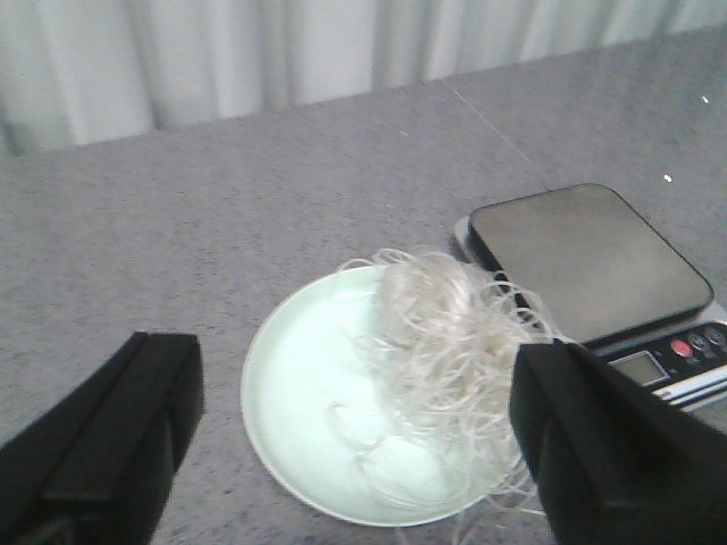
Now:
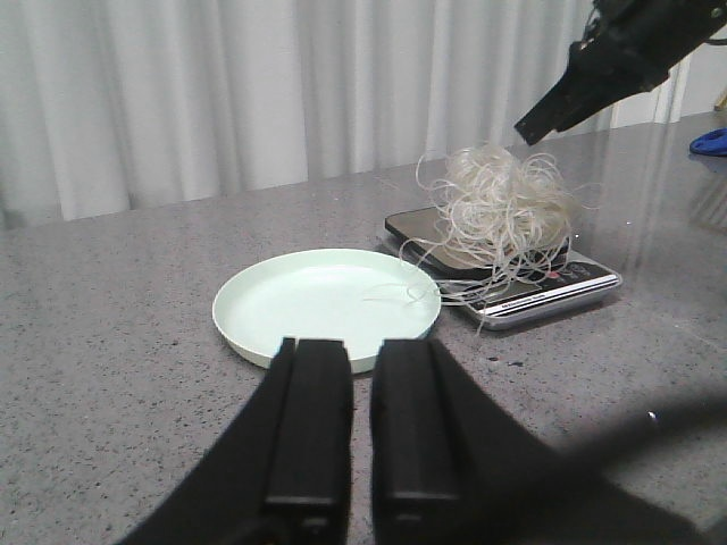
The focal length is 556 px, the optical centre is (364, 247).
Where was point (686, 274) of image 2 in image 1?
out of view
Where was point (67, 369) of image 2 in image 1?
hidden
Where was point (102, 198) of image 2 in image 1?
[121, 113]
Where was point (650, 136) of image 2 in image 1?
out of view
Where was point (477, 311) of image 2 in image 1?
hidden
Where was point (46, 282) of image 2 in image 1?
[58, 261]
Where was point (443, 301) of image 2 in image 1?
hidden
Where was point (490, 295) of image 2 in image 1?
hidden
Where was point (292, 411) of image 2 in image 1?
on the gripper
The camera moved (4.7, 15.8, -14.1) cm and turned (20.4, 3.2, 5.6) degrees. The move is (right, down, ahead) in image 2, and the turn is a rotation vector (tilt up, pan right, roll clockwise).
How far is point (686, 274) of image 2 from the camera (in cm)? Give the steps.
In image 1: out of view, so can't triangulate
Estimated depth: about 52.7 cm
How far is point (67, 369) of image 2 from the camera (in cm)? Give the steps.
In image 1: hidden, so can't triangulate
Estimated depth: about 41.0 cm
